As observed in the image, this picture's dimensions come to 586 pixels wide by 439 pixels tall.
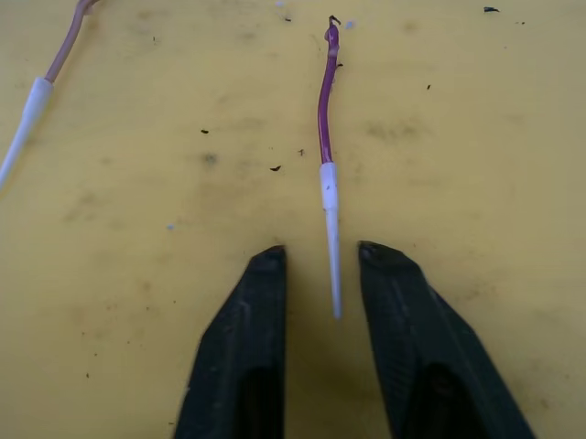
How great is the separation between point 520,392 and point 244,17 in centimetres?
14.9

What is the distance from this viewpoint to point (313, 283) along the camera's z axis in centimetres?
9.6

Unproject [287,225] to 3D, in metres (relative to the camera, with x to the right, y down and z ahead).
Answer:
(-0.002, 0.003, 0.103)

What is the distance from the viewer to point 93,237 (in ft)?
0.335

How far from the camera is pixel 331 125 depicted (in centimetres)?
11.6

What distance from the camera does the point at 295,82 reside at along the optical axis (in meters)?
0.123

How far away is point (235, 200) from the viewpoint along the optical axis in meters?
0.106

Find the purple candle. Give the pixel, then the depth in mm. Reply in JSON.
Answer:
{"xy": [322, 118], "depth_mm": 115}

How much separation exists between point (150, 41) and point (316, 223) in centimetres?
9.4

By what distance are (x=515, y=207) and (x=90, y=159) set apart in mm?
131

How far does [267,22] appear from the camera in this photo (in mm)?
135

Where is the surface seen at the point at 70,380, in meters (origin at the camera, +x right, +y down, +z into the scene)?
(-0.055, 0.041, 0.087)

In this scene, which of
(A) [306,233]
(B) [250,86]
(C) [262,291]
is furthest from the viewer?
(B) [250,86]

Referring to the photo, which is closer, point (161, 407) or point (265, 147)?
point (161, 407)

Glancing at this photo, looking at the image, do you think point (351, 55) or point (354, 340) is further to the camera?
point (351, 55)

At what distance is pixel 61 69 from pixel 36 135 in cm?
2.9

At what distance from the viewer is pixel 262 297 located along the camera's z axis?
0.074 m

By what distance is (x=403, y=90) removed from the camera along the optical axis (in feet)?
0.399
